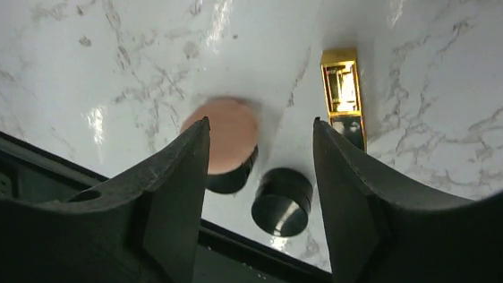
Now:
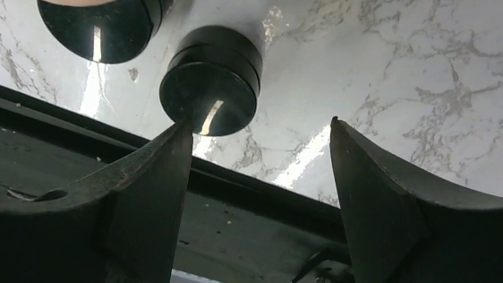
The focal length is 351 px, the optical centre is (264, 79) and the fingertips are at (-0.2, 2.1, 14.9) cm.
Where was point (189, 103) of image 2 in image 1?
[267, 217]
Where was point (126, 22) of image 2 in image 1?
[235, 177]
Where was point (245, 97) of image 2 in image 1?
[299, 213]
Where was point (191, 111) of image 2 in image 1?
[268, 222]
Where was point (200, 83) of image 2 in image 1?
[273, 206]
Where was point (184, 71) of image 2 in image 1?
[263, 200]
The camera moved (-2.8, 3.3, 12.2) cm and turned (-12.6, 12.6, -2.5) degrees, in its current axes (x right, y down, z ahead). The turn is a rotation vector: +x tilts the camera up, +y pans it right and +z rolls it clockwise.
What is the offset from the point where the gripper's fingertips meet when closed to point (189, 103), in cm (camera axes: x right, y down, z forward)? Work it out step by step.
Match in image 1: (267, 217)
Lens distortion: small
Without the rotation = (267, 217) rotated by (12.6, -12.6, 2.5) degrees = (186, 134)
Parallax in y = 134 - 103 = 31 px
Pixels from centre = 134 - 79 = 55 px
Depth = (focal length * move down - pixels from centre * move ahead) / parallax = (351 * 3.3 - 55 * 12.2) / 31 = (1158.3 - 671) / 31 = 487.3 / 31 = 15.7 cm
Right of the camera = (x - centre x) * depth / focal length = (189 - 264) * 15.7 / 351 = -3.4 cm
Down from the camera = (y - centre y) * depth / focal length = (103 - 79) * 15.7 / 351 = 1.1 cm
Offset = (right, down, depth) - fingertips = (-3.4, 1.1, 15.7) - (-0.2, 2.1, 14.9) = (-3.2, -1.0, 0.8) cm
Would the fingertips close on that exact spot? maybe
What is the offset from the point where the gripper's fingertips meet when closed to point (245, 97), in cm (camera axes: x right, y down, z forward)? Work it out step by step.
Match in image 1: (299, 213)
Lens distortion: small
Without the rotation = (299, 213) rotated by (12.6, -12.6, 2.5) degrees = (217, 130)
Parallax in y = 130 - 97 = 33 px
Pixels from centre = 130 - 79 = 51 px
Depth = (focal length * move down - pixels from centre * move ahead) / parallax = (351 * 3.3 - 51 * 12.2) / 33 = (1158.3 - 622.2) / 33 = 536.1 / 33 = 16.2 cm
Right of the camera = (x - centre x) * depth / focal length = (245 - 264) * 16.2 / 351 = -0.9 cm
Down from the camera = (y - centre y) * depth / focal length = (97 - 79) * 16.2 / 351 = 0.8 cm
Offset = (right, down, depth) - fingertips = (-0.9, 0.8, 16.2) - (-0.2, 2.1, 14.9) = (-0.7, -1.3, 1.3) cm
Would the fingertips close on that exact spot? no
